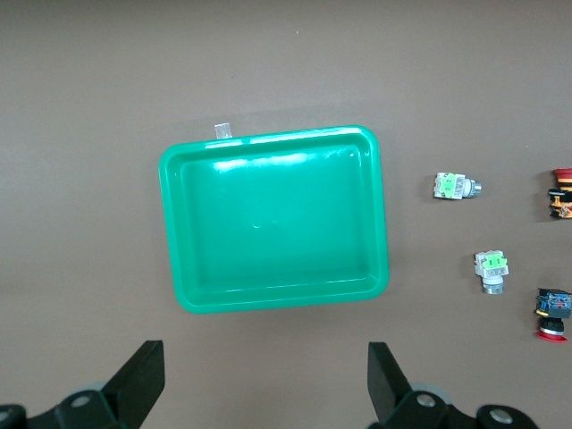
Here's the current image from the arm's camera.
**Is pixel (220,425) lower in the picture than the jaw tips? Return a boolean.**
true

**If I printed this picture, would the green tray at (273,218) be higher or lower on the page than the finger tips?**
higher

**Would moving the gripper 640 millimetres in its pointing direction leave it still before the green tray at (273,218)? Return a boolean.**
false

